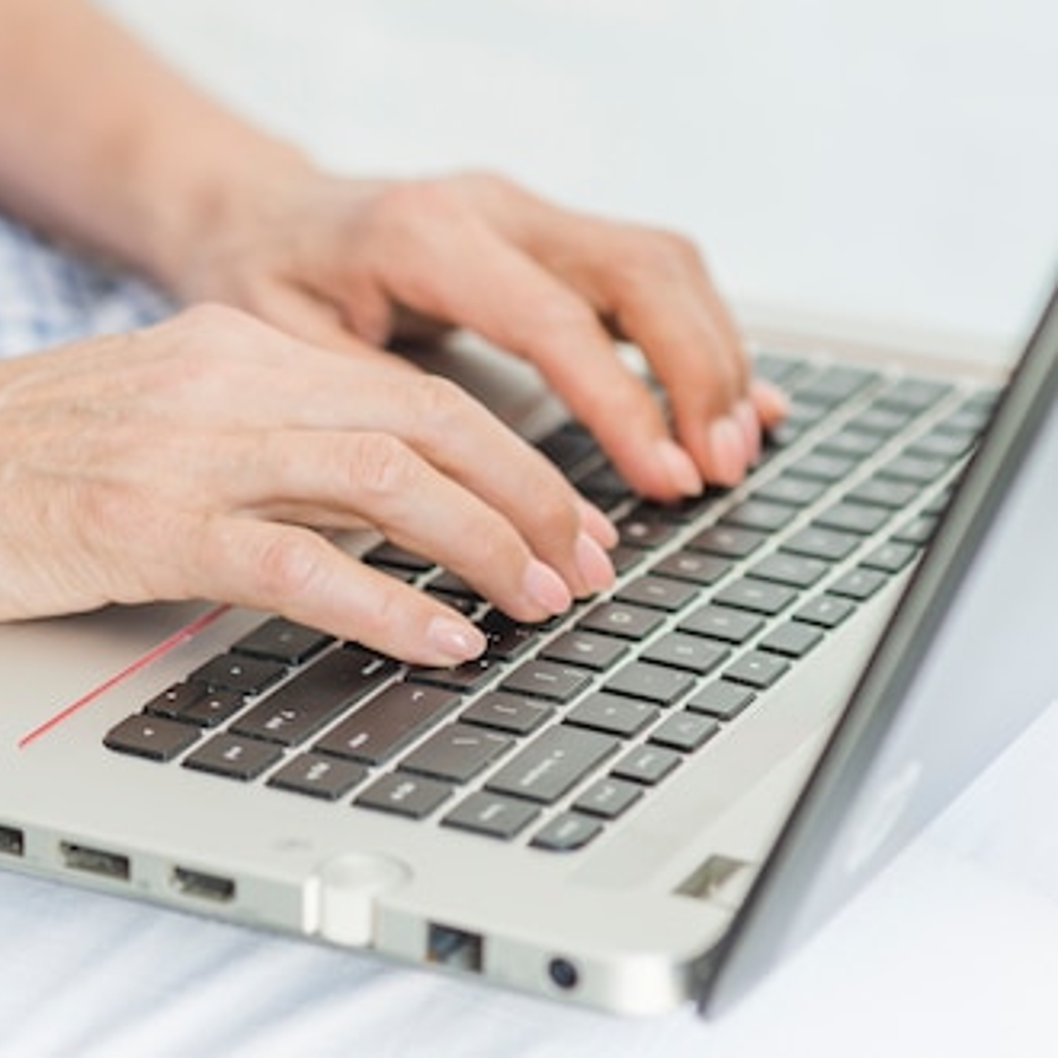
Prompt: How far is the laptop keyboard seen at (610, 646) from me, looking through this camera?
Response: 106.5 centimetres

